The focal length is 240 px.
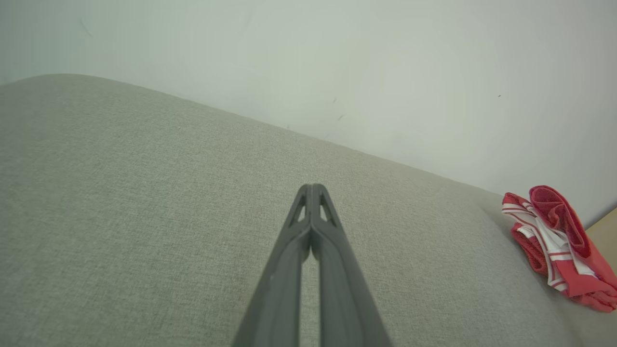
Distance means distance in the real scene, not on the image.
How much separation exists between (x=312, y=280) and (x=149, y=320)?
0.381 ft

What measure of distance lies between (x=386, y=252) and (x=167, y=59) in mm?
554

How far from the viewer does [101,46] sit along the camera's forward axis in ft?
1.536

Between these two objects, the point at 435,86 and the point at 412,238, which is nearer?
the point at 412,238

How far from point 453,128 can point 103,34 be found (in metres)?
0.845

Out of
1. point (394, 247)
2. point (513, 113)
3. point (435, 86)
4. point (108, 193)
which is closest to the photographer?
point (108, 193)

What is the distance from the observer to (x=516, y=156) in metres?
0.693

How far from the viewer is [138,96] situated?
346 mm

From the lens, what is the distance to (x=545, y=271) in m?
0.310

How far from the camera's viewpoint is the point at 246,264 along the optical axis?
0.615ft

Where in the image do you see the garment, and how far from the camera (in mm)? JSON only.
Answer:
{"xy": [558, 246], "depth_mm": 307}

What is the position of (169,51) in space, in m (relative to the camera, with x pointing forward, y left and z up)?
(0.483, 0.287, 0.243)

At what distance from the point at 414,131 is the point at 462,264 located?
42.4 centimetres

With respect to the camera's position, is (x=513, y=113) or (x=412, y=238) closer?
(x=412, y=238)

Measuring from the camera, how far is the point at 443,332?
20.2 centimetres

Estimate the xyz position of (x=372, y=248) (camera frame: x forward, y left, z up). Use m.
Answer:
(0.243, -0.069, -0.085)

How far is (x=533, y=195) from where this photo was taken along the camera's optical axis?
35.1cm

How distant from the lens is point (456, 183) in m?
0.508
